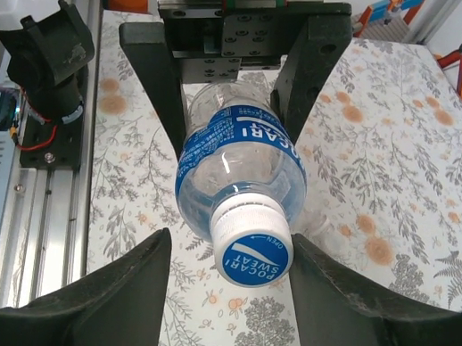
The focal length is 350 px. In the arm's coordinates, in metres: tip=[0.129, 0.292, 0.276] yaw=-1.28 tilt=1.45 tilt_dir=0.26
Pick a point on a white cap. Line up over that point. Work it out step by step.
White cap: pixel (251, 240)
Going straight down, the gripper lands at: (228, 239)
Offset right in the picture ≈ 0.003 m
Offset up in the picture ≈ -0.010 m
Picture right, in the arm's axes = (cos(yaw), sin(yaw)) = (cos(-1.28), sin(-1.28)) = (0.287, -0.958)
Picture up, in the arm's axes = (-sin(yaw), cos(yaw)) = (0.958, 0.287)
Move = offset right × picture right + offset up × picture up = 0.003 × (0.287, -0.958) + (-0.010) × (0.958, 0.287) = (-0.009, -0.006) m
Goal = tip + move = (0.129, 0.292) + (-0.009, -0.006) = (0.120, 0.286) m
Distance to move = √((-0.009)² + (-0.006)²) = 0.011 m
Lined up before moving (within 0.02 m)? 0.011 < 0.02, so yes
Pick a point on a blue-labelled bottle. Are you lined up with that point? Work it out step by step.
Blue-labelled bottle: pixel (242, 176)
Going straight down, the gripper lands at: (228, 239)
Offset right in the picture ≈ 0.002 m
Offset up in the picture ≈ 0.024 m
Picture right, in the arm's axes = (cos(yaw), sin(yaw)) = (cos(-1.28), sin(-1.28)) = (0.287, -0.958)
Picture up, in the arm's axes = (-sin(yaw), cos(yaw)) = (0.958, 0.287)
Move = offset right × picture right + offset up × picture up = 0.002 × (0.287, -0.958) + 0.024 × (0.958, 0.287) = (0.024, 0.005) m
Goal = tip + move = (0.129, 0.292) + (0.024, 0.005) = (0.153, 0.297) m
Distance to move = √(0.024² + 0.005²) = 0.025 m
Lined up (within 0.02 m)? 0.025 ≥ 0.02, so no
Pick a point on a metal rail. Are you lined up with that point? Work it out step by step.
Metal rail: pixel (20, 250)
Going straight down, the gripper lands at: (228, 239)
Offset right in the picture ≈ -0.180 m
Offset up in the picture ≈ 0.093 m (measured parallel to the ground, though from here the point appears below the landing spot)
Picture right, in the arm's axes = (cos(yaw), sin(yaw)) = (cos(-1.28), sin(-1.28)) = (0.287, -0.958)
Picture up, in the arm's axes = (-sin(yaw), cos(yaw)) = (0.958, 0.287)
Move = offset right × picture right + offset up × picture up = -0.180 × (0.287, -0.958) + 0.093 × (0.958, 0.287) = (0.037, 0.199) m
Goal = tip + move = (0.129, 0.292) + (0.037, 0.199) = (0.166, 0.491) m
Distance to move = √(0.037² + 0.199²) = 0.202 m
Lined up (within 0.02 m)? 0.202 ≥ 0.02, so no
